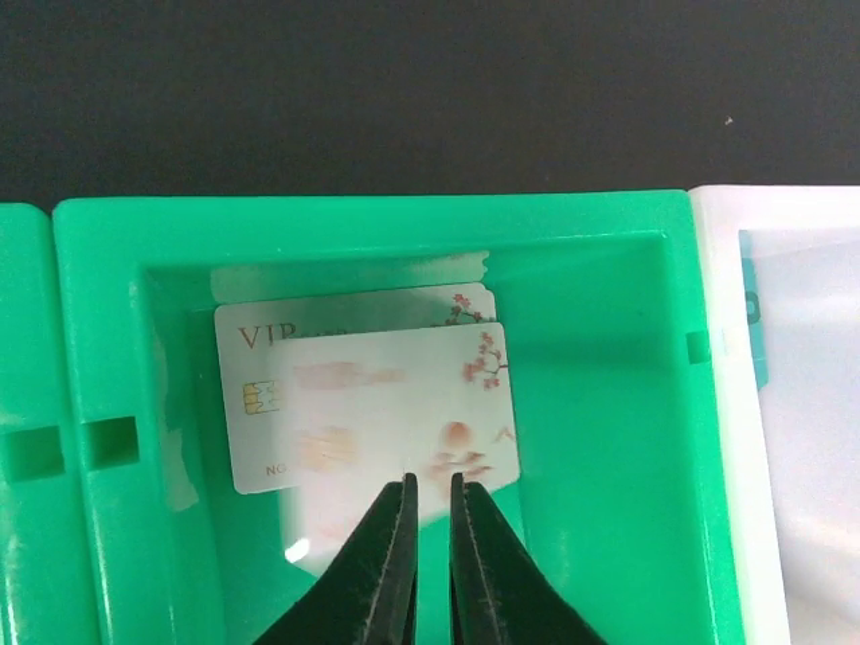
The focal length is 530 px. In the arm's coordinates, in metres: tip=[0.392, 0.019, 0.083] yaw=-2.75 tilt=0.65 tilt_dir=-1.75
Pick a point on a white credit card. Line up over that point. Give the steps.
White credit card: pixel (386, 403)
Spot straight below the gripper: (349, 454)
Offset right in the picture ≈ 0.012 m
Offset up in the picture ≈ 0.016 m
Picture right, in the arm's axes = (cos(yaw), sin(yaw)) = (cos(-2.75), sin(-2.75)) = (-0.924, -0.382)
Picture up, in the arm's axes = (-sin(yaw), cos(yaw)) = (0.382, -0.924)
Move = offset right * picture right + offset up * picture up = 0.012 * (-0.924, -0.382) + 0.016 * (0.382, -0.924) = (-0.005, -0.019) m
Goal = tip + move = (0.392, 0.019) + (-0.005, -0.019) = (0.387, 0.000) m
Length of the move = sqrt((-0.005)^2 + (-0.019)^2) = 0.01965 m
Already lined up (within 0.02 m)? 0.01965 < 0.02, so yes
